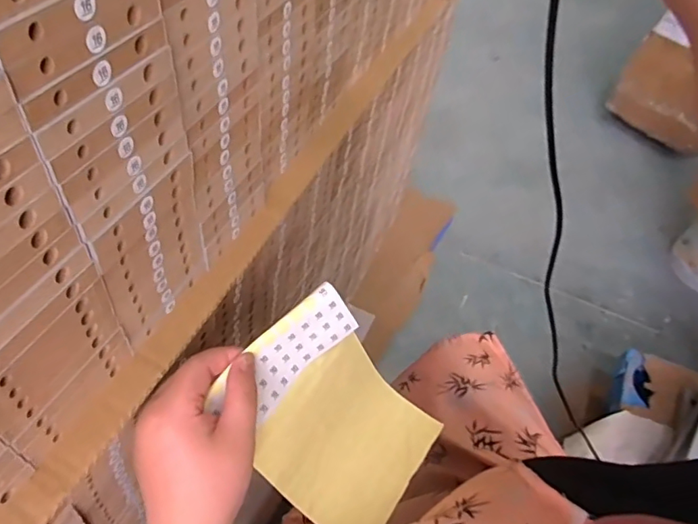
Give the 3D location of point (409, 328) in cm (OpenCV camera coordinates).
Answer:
(12.6, 14.5, 112.0)

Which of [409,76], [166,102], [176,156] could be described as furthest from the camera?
[409,76]

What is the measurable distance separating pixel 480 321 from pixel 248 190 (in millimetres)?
952

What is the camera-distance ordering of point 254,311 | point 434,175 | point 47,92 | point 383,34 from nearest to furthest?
1. point 47,92
2. point 254,311
3. point 383,34
4. point 434,175

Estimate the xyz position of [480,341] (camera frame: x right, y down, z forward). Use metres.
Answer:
(0.178, 0.109, 0.723)

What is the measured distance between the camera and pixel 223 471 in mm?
290

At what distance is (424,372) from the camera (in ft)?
2.275

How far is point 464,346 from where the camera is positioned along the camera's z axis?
2.326 ft

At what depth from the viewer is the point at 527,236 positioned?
145.7 cm

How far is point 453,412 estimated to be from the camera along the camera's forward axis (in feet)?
2.143

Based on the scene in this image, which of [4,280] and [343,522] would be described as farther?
[343,522]

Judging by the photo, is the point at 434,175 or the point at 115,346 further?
the point at 434,175

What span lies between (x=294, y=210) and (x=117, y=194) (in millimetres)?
272

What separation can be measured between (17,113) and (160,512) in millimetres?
231

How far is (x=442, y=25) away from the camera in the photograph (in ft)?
2.633

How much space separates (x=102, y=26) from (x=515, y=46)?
6.665 ft

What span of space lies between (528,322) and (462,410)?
650 mm

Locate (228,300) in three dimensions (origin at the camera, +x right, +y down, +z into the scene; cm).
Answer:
(-10.4, 3.3, 42.7)

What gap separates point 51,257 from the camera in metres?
0.210

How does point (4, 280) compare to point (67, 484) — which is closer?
point (4, 280)

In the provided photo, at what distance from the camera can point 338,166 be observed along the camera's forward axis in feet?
1.937

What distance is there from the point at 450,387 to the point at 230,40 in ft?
1.696

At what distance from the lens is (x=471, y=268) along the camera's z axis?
1.272m
